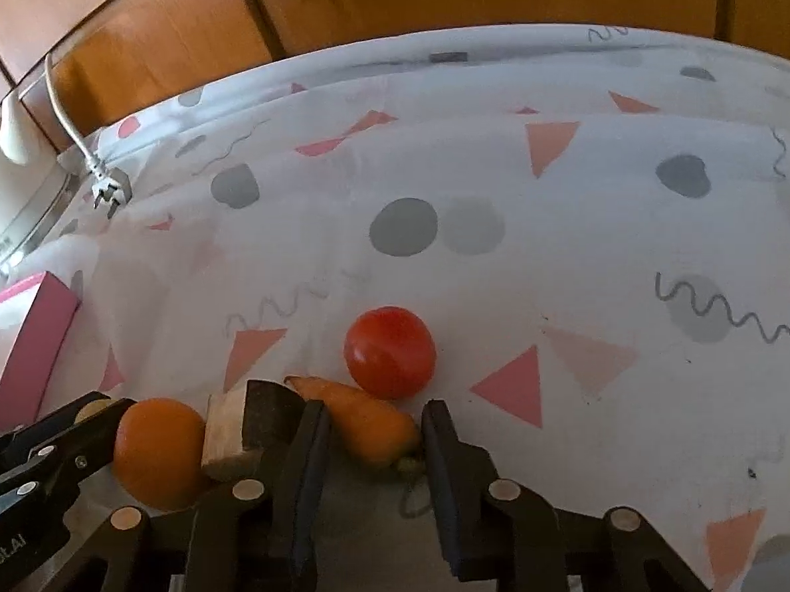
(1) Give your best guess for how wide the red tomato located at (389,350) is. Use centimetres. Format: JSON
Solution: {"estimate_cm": 2.8}
